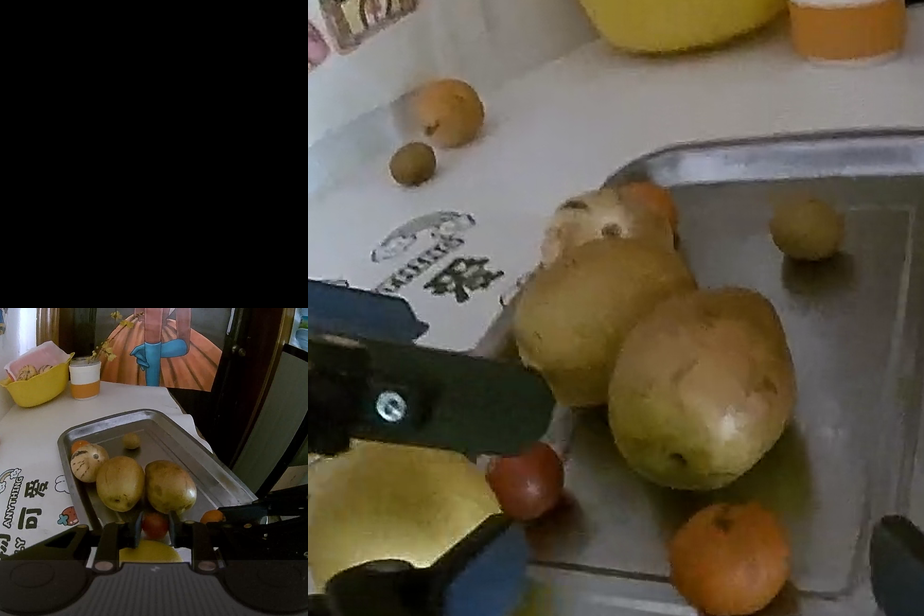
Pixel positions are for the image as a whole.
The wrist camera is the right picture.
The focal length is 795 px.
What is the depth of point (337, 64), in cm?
46.0
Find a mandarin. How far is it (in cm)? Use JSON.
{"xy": [729, 556], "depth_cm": 18.3}
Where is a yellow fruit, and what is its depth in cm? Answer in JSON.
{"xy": [396, 523], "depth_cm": 18.2}
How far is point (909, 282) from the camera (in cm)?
29.1
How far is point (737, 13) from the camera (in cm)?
52.7
